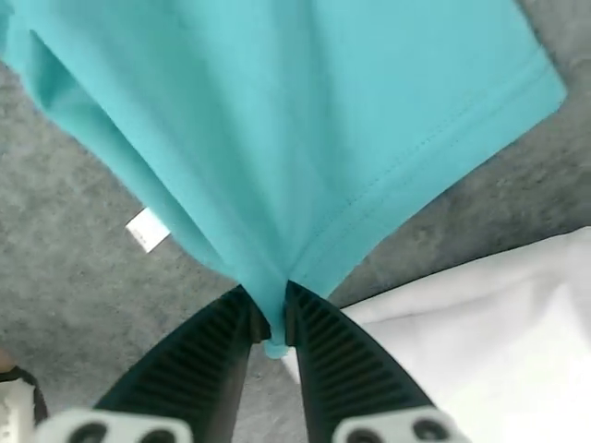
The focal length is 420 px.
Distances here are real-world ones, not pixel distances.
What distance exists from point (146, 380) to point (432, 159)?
12.4 centimetres

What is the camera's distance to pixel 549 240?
178 mm

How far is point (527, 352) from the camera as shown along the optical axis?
178 mm

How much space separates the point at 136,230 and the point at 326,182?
0.094 meters

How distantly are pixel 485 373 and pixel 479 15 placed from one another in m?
0.145

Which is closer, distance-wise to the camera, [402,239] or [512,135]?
[512,135]

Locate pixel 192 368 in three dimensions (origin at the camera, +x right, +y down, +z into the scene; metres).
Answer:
(-0.024, 0.032, 0.091)

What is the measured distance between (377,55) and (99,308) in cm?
17.8

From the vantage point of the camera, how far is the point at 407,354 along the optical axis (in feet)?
0.625

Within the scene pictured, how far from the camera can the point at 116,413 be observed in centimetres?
7.4

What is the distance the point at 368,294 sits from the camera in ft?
0.674

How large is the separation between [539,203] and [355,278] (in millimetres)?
88

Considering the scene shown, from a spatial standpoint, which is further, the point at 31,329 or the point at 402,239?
the point at 31,329

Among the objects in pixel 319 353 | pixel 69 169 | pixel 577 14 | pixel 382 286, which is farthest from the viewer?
pixel 382 286

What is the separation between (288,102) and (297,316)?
77 millimetres

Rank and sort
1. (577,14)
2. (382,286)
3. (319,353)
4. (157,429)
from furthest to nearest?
(382,286), (577,14), (319,353), (157,429)

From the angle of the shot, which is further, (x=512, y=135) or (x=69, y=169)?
(x=69, y=169)

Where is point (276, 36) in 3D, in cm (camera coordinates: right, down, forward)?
(-0.9, -6.3, 14.1)

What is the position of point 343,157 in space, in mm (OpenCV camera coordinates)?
(15, -25, 160)

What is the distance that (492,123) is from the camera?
0.155 metres

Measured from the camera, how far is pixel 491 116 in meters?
0.154

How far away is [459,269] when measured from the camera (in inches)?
7.43

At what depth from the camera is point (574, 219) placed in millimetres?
186
